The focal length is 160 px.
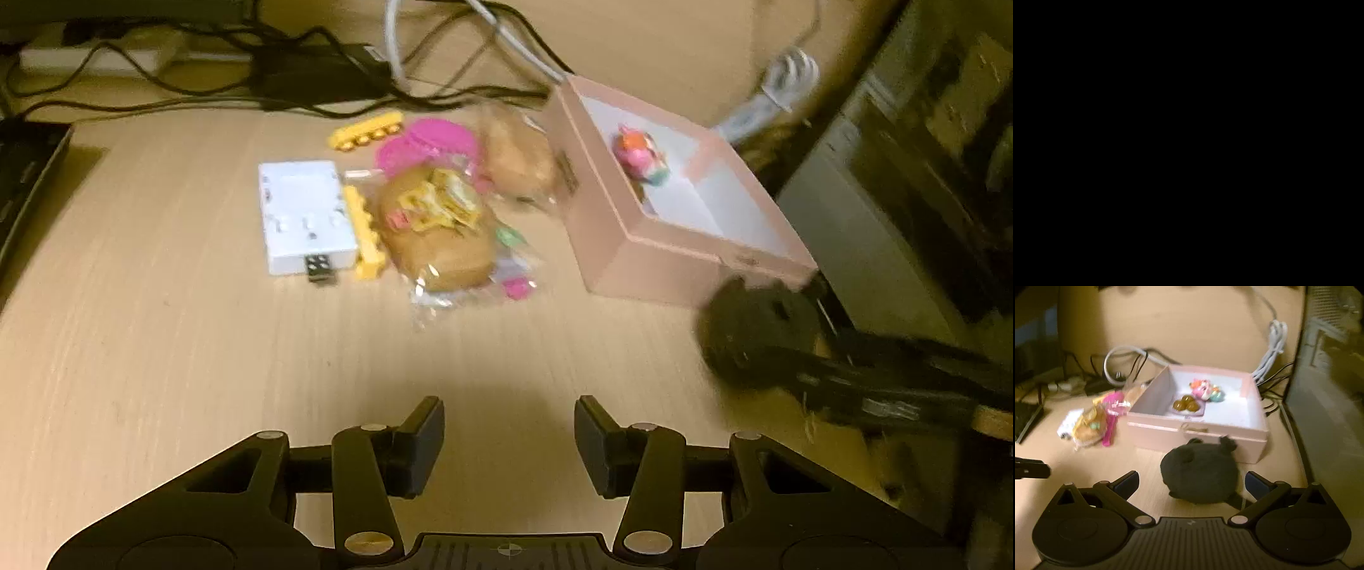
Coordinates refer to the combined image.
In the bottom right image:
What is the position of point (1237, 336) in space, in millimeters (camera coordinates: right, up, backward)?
(103, 221, -325)

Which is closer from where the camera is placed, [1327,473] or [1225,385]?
[1327,473]

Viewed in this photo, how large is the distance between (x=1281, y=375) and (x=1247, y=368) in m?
0.088

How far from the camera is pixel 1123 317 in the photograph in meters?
0.331

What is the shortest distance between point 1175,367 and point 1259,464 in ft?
0.891

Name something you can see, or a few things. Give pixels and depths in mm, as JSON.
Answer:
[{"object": "open pink box", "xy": [1195, 435], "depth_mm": 221}, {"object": "pink-and-teal toy", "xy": [1206, 391], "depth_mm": 338}, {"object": "computer case", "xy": [1326, 395], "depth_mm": 170}, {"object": "black plush toy", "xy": [1200, 472], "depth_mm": 162}]

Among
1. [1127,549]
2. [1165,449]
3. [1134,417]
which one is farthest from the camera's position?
[1165,449]

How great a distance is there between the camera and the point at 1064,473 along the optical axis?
21.5 cm

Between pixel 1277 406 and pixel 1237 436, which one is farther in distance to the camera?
pixel 1277 406

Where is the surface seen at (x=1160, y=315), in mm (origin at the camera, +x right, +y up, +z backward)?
(-79, 283, -322)

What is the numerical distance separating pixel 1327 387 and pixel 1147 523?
0.936 feet

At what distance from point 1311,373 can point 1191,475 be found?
26.6 cm

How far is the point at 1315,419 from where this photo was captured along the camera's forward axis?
19.6 centimetres

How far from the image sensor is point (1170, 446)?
247 millimetres

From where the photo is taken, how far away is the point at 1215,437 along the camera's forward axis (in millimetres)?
216

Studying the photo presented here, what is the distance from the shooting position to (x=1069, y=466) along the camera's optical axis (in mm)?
225

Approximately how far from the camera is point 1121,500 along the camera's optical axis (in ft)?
0.217

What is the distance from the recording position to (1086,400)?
1.271ft
